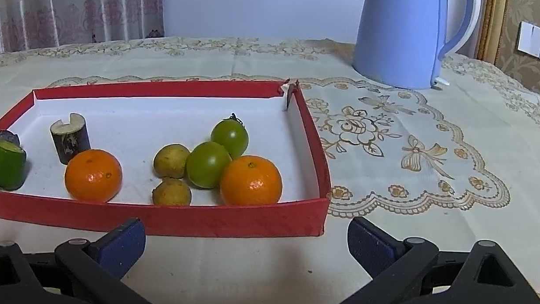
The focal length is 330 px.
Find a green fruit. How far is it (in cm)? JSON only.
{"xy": [207, 162], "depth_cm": 24.0}
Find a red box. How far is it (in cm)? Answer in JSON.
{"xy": [126, 117], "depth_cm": 34.4}
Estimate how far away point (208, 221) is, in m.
0.20
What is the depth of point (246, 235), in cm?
20.7
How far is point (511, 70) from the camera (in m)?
0.72
